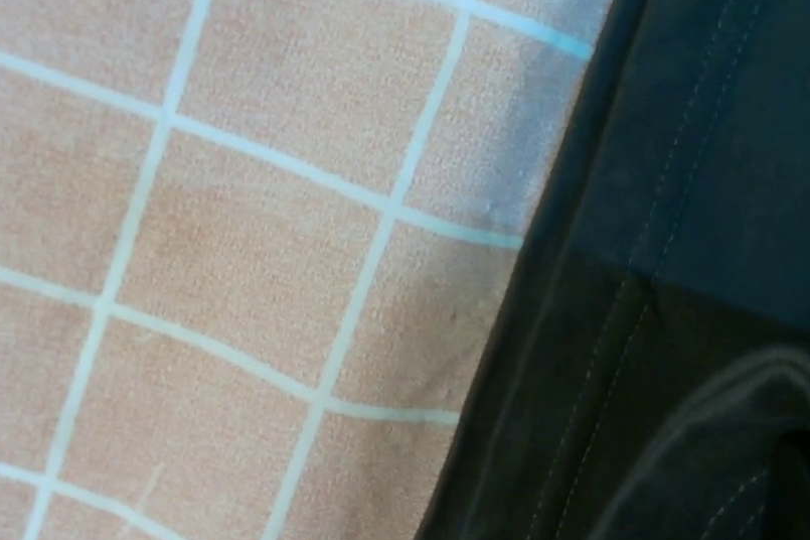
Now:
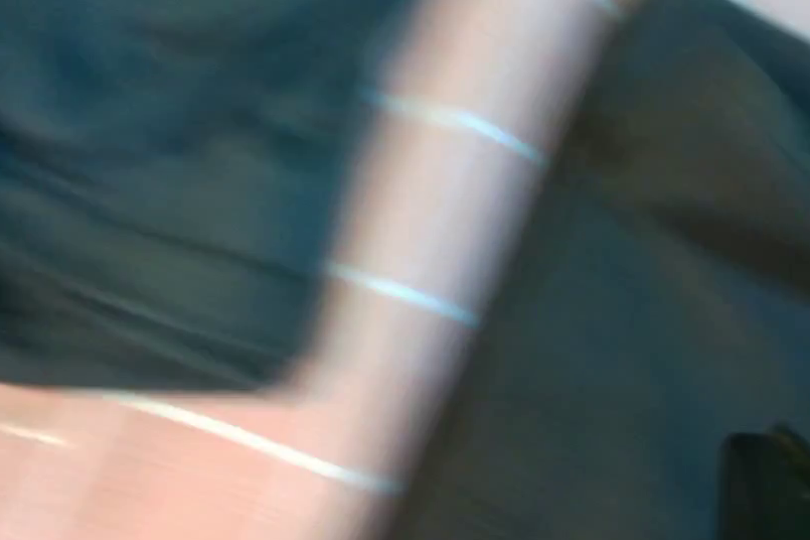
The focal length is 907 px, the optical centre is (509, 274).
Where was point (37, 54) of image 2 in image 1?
out of view
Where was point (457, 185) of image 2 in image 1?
out of view
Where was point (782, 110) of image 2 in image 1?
out of view
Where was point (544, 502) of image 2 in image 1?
[742, 92]
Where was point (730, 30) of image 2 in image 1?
out of view
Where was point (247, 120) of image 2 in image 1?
out of view
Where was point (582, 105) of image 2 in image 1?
out of view
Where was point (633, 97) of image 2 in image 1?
out of view
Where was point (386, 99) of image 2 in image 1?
out of view
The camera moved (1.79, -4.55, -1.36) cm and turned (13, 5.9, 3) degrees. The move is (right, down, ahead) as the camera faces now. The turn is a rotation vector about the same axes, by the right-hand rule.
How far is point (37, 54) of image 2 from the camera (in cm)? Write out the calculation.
Same point in image 1: out of view, so can't triangulate
Depth ≈ 17.0 cm
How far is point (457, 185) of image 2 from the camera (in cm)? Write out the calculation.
Same point in image 1: out of view, so can't triangulate
Depth ≈ 18.7 cm
